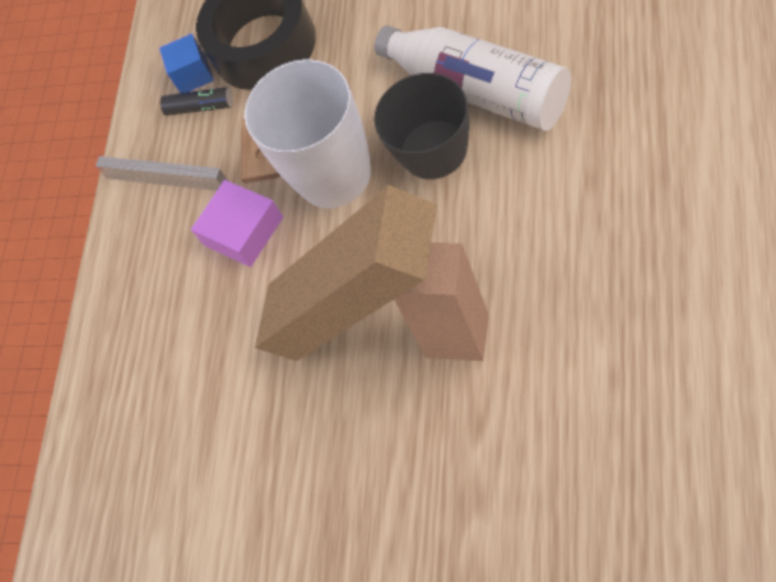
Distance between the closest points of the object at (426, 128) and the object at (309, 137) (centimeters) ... 1
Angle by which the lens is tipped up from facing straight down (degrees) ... 29
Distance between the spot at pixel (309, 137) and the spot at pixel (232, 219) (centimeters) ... 11
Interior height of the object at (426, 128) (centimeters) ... 6
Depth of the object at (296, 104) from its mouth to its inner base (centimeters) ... 11
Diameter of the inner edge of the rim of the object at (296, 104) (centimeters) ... 9
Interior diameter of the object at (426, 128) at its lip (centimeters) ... 8
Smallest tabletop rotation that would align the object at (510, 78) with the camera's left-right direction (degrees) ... 31
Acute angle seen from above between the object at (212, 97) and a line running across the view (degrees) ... 1
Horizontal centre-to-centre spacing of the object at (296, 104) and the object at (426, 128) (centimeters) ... 10
